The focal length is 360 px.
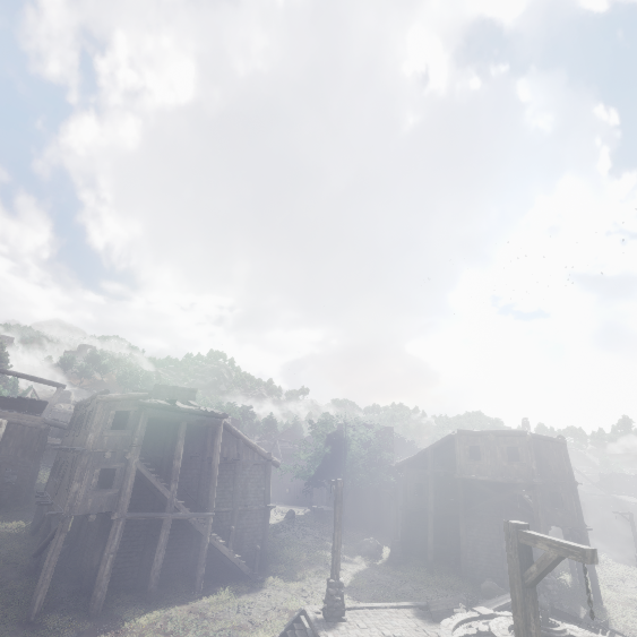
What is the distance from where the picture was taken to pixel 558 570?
3039 centimetres

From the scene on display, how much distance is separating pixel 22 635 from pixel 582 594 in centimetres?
3027

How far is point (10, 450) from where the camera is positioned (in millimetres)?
26262

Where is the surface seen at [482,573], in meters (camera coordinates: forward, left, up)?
(23.60, -10.89, -17.02)

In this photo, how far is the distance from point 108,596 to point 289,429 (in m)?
58.8

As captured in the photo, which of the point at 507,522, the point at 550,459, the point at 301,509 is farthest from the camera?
the point at 301,509

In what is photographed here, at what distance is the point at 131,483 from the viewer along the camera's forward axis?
60.5 ft

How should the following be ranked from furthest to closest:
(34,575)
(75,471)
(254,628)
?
(34,575)
(75,471)
(254,628)

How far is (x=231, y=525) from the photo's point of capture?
23.0 meters

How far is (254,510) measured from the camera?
24275 mm

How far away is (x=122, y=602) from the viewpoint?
57.4 ft

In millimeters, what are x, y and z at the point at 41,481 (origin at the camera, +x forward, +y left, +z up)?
(32261, 24541, -14647)

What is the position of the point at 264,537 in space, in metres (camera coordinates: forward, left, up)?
(24.16, 3.63, -14.89)

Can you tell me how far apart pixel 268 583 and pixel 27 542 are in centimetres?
1447

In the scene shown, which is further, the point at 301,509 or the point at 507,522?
the point at 301,509

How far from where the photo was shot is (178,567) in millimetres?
20655

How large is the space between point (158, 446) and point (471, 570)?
21986mm

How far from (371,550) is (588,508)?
38131mm

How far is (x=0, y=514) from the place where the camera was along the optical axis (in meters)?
23.9

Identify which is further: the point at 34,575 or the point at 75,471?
the point at 34,575

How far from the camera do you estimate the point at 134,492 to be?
20316 millimetres

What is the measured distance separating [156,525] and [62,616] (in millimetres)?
5235

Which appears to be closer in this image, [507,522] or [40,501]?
[507,522]
